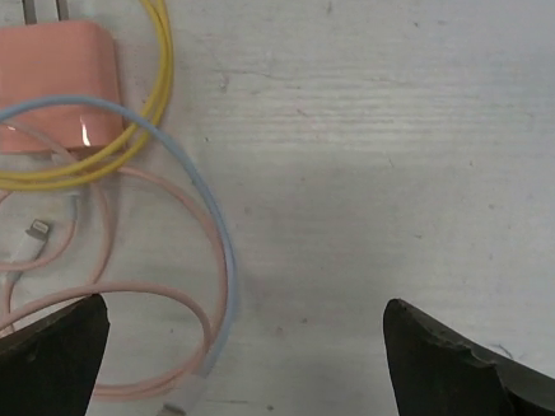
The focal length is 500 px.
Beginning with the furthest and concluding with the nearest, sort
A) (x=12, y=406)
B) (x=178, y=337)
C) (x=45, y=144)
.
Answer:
(x=178, y=337) > (x=45, y=144) > (x=12, y=406)

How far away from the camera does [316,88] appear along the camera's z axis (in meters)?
0.191

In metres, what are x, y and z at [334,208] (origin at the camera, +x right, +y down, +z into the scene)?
(0.022, 0.000, 0.194)

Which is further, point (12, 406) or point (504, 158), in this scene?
point (504, 158)

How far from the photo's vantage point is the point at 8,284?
0.676 feet

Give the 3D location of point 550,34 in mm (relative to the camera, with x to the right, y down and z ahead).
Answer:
(97, -61, 184)

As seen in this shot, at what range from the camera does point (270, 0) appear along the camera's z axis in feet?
0.621

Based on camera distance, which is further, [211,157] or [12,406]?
[211,157]

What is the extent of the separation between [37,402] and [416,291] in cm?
14.1

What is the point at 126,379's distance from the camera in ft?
0.676

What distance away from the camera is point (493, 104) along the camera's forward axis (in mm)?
187

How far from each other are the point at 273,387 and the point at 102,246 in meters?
0.091

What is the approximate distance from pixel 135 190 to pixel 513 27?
152mm

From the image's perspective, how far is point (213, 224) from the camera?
198 mm

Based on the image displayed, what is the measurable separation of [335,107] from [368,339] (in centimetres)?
9.1

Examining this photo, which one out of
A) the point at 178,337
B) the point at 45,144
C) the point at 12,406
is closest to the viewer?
the point at 12,406

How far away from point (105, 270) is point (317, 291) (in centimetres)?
8.7

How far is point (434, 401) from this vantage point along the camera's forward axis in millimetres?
104

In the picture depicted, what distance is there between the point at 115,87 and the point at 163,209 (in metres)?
0.049

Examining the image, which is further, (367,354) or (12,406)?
(367,354)

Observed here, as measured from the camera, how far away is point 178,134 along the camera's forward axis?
0.196 metres

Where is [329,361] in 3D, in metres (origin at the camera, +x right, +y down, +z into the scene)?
(0.021, 0.063, 0.199)

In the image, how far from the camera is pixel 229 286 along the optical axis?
20.0cm
